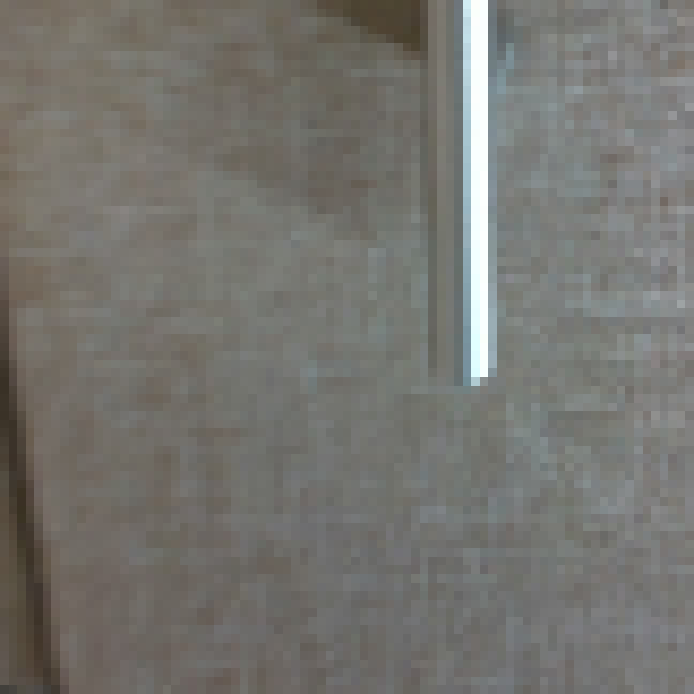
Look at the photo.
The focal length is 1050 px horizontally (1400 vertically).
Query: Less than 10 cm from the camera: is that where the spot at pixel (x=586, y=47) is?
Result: No
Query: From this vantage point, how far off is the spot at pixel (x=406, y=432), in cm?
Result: 22.6 cm
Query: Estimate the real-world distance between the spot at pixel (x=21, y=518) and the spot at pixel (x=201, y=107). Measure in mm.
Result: 92 mm
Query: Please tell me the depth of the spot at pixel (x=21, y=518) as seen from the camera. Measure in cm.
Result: 25.3 cm
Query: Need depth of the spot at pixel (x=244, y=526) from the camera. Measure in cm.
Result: 23.9 cm
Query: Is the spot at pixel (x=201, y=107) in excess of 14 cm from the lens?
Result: Yes
